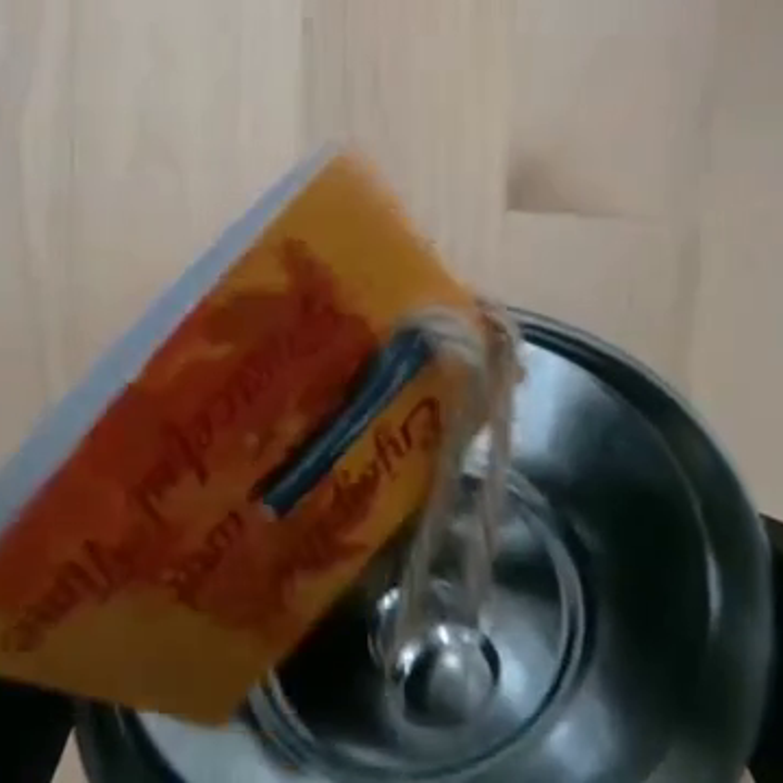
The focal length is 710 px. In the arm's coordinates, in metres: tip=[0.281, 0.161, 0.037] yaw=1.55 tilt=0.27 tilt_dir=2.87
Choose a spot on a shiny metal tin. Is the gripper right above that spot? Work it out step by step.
Shiny metal tin: pixel (551, 588)
Spot straight below the gripper: (398, 509)
Offset right in the image ≈ 0.011 m
Offset up in the image ≈ 0.000 m
Image right, in the arm's axes = (cos(yaw), sin(yaw)) = (cos(1.55), sin(1.55)) = (0.021, 1.000)
Image up, in the arm's axes = (-sin(yaw), cos(yaw)) = (-1.000, 0.021)
Move = offset right * image right + offset up * image up = 0.011 * (0.021, 1.000) + 0.000 * (-1.000, 0.021) = (0.000, 0.011) m
Target = tip + move = (0.281, 0.161) + (0.000, 0.011) = (0.281, 0.172) m
Distance to move = sqrt(0.000^2 + 0.011^2) = 0.011 m
Lined up (within 0.02 m)? 0.011 < 0.02, so yes
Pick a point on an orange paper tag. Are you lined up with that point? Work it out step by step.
Orange paper tag: pixel (216, 490)
Spot straight below the gripper: (398, 509)
Offset right in the image ≈ -0.023 m
Offset up in the image ≈ 0.016 m
Image right, in the arm's axes = (cos(yaw), sin(yaw)) = (cos(1.55), sin(1.55)) = (0.021, 1.000)
Image up, in the arm's axes = (-sin(yaw), cos(yaw)) = (-1.000, 0.021)
Move = offset right * image right + offset up * image up = -0.023 * (0.021, 1.000) + 0.016 * (-1.000, 0.021) = (-0.016, -0.023) m
Target = tip + move = (0.281, 0.161) + (-0.016, -0.023) = (0.265, 0.138) m
Distance to move = sqrt((-0.016)^2 + (-0.023)^2) = 0.028 m
Lined up (within 0.02 m)? 0.028 >= 0.02, so no
